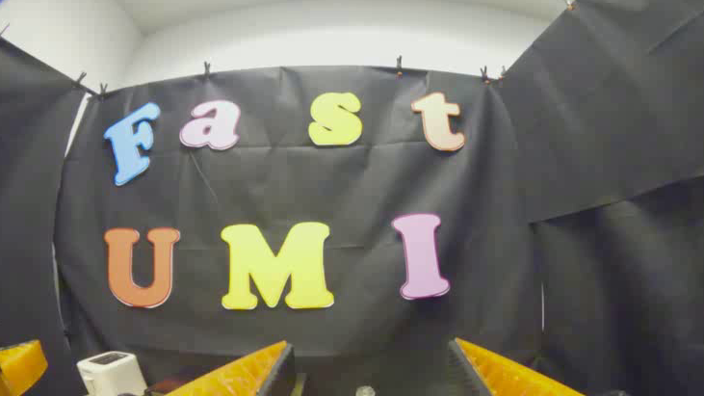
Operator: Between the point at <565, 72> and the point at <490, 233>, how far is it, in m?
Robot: ~0.692 metres
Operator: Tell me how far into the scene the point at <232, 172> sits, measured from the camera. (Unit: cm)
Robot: 101.6 centimetres, roughly.
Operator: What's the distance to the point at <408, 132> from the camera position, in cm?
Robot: 112.7 centimetres from the camera.
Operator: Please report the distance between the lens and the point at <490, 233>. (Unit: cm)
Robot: Roughly 97.4 centimetres.
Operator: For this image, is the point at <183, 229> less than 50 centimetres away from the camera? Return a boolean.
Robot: false
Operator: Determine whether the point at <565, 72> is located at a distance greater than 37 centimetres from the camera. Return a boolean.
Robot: true
